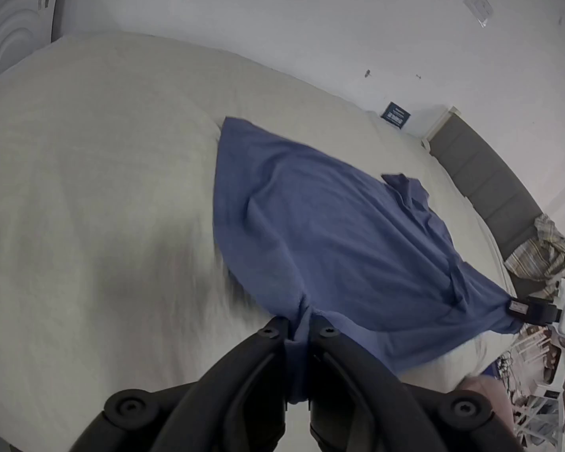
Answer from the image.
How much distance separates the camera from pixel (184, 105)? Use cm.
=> 37.6cm
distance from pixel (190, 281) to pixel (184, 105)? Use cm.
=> 34.5cm
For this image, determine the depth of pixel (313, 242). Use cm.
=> 31.5cm
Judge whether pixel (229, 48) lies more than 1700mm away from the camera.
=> no
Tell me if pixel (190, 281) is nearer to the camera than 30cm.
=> yes
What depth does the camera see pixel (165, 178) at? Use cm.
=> 27.4cm
